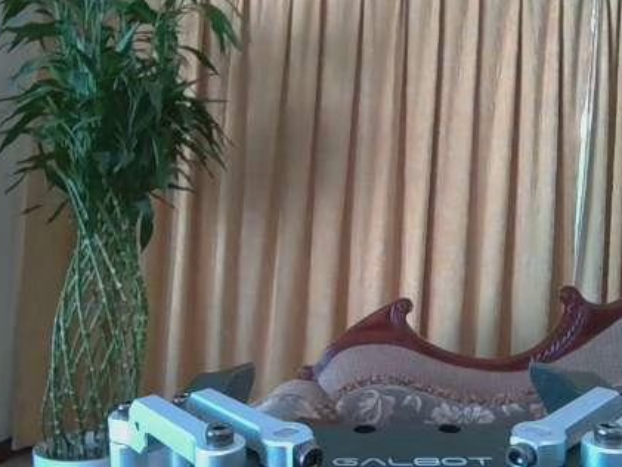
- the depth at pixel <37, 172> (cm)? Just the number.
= 279.2
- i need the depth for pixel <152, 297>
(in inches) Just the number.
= 107.1
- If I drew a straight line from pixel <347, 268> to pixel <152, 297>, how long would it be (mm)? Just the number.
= 900
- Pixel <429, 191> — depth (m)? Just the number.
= 2.515
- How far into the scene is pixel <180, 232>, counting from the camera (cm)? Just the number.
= 271.5
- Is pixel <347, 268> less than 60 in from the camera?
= no
